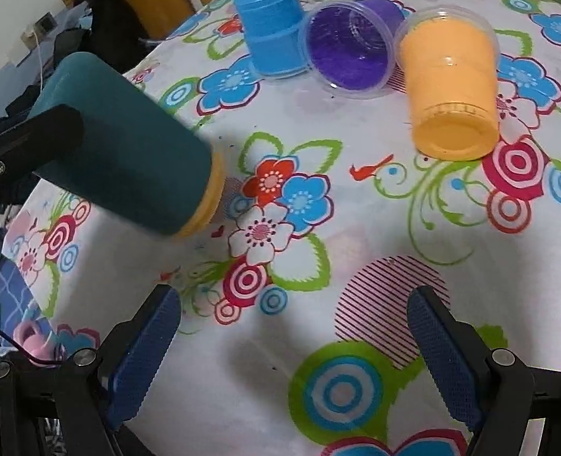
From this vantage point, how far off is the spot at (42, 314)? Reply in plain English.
Along the camera's viewing axis, the spot at (42, 314) is 23.0 cm out.
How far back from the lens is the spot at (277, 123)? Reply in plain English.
The range from the camera to the spot at (277, 123) is 24.8 cm.
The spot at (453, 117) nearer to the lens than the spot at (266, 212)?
Yes
